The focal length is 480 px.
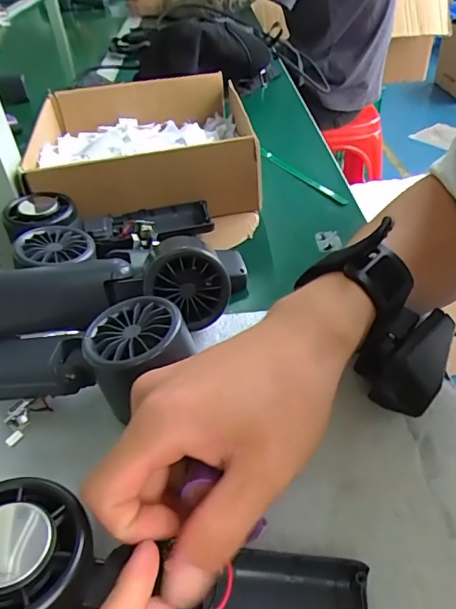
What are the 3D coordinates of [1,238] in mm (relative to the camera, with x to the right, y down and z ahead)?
(-199, -58, 422)

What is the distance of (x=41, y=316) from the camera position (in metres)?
0.310

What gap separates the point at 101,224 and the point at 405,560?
31.9 centimetres

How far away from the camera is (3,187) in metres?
0.395

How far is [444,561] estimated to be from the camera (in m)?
0.208

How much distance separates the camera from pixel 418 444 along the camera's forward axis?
248 millimetres

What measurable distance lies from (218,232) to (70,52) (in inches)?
81.72

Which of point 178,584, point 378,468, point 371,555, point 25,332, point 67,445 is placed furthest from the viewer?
point 25,332

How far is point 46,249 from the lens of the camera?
32.9 centimetres

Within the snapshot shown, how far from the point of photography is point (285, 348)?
8.16 inches

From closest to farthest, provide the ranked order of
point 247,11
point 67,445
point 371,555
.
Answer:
point 371,555
point 67,445
point 247,11

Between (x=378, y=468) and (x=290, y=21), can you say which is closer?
(x=378, y=468)

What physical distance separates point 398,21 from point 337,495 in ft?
5.532

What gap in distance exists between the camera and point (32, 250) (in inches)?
12.81

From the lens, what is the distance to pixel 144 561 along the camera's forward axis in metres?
0.173

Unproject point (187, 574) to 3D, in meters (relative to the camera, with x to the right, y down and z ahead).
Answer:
(-0.015, 0.097, 0.173)

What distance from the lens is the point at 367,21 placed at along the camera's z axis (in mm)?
1203

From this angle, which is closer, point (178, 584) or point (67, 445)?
point (178, 584)

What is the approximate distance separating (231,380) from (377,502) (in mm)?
105

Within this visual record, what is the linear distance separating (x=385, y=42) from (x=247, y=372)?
4.278 ft

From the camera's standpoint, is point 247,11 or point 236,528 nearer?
point 236,528

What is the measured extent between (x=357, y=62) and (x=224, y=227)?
106.0 centimetres

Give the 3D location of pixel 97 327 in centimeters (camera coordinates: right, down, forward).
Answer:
(-7.0, 1.2, 25.8)
